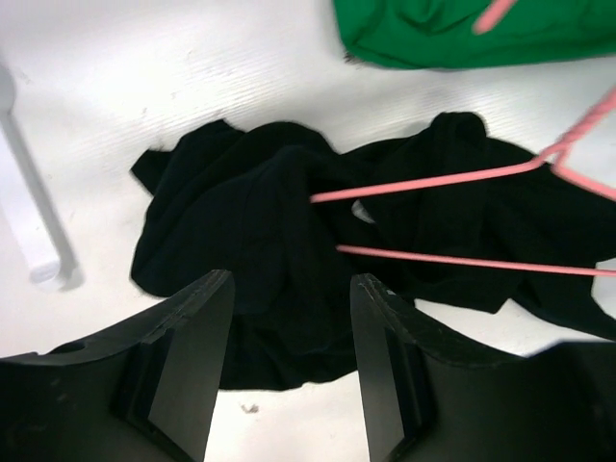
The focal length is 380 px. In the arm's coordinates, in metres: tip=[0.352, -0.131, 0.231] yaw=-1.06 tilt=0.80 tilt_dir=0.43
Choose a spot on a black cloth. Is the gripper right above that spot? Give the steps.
Black cloth: pixel (232, 209)
Where the gripper would land: (283, 247)
Error right in the image ≈ -0.035 m
Error up in the image ≈ 0.026 m
Image right, in the arm's axes = (cos(yaw), sin(yaw)) = (cos(-1.06), sin(-1.06)) = (0.489, -0.872)
Image up, in the arm's axes = (-sin(yaw), cos(yaw)) = (0.872, 0.489)
Move = error right × image right + error up × image up = -0.035 × (0.489, -0.872) + 0.026 × (0.872, 0.489) = (0.006, 0.043) m
New position = tip + move = (0.352, -0.131) + (0.006, 0.043) = (0.358, -0.088) m
Distance to move = √(0.006² + 0.043²) = 0.043 m
Lined up (within 0.02 m)? 0.043 ≥ 0.02, so no
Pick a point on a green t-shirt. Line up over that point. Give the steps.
Green t-shirt: pixel (411, 34)
Where the gripper would land: (283, 247)
Error right in the image ≈ 0.114 m
Error up in the image ≈ 0.178 m
Image right, in the arm's axes = (cos(yaw), sin(yaw)) = (cos(-1.06), sin(-1.06)) = (0.489, -0.872)
Image up, in the arm's axes = (-sin(yaw), cos(yaw)) = (0.872, 0.489)
Move = error right × image right + error up × image up = 0.114 × (0.489, -0.872) + 0.178 × (0.872, 0.489) = (0.211, -0.012) m
New position = tip + move = (0.352, -0.131) + (0.211, -0.012) = (0.563, -0.143) m
Distance to move = √(0.211² + (-0.012)²) = 0.211 m
Lined up before moving (within 0.02 m)? 0.211 ≥ 0.02, so no
